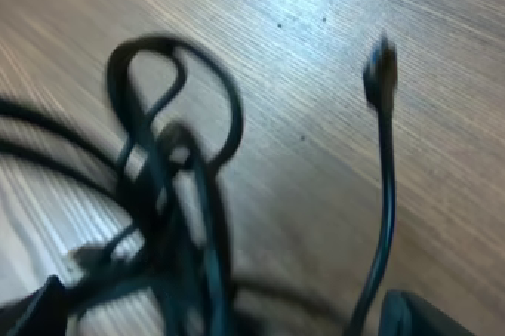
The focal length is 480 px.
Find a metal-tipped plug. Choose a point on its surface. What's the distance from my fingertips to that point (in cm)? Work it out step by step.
Where the fingertips would meet: pixel (228, 312), depth ≈ 9.5 cm
Metal-tipped plug: pixel (379, 73), depth ≈ 30.5 cm
Forward = object depth − fingertip depth = 30.5 − 9.5 = 21.0 cm
Right of the fingertips ≈ 9.6 cm
Down from the fingertips ≈ -7.5 cm
Straight-line distance = √(forward² + right² + down²) = √(21.0² + 9.6² + (-7.5)²) = 24.3 cm
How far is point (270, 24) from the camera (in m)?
0.352
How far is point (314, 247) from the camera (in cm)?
30.7
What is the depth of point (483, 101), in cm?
27.2
